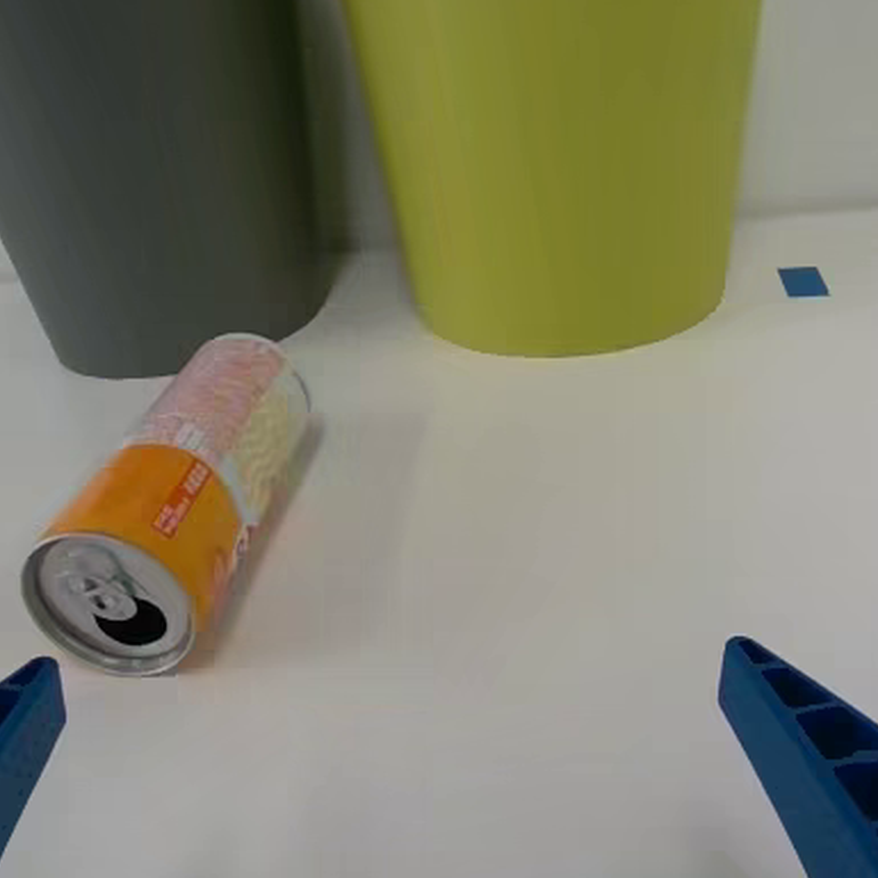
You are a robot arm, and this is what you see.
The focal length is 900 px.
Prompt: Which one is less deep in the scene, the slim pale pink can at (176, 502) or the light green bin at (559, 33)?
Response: the slim pale pink can

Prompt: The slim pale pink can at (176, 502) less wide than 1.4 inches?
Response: no

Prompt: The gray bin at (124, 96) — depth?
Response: approximately 0.378 metres

